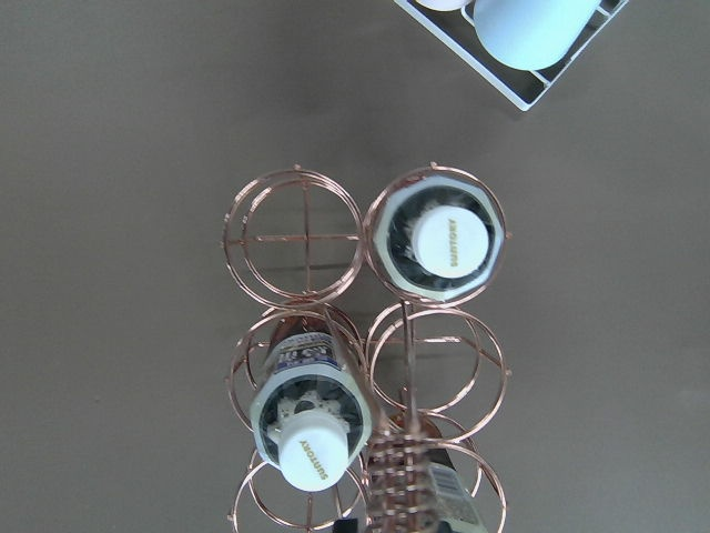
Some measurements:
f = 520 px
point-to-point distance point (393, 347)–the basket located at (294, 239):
13 centimeters
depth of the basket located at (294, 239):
44 centimeters
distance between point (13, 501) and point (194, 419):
18 centimeters
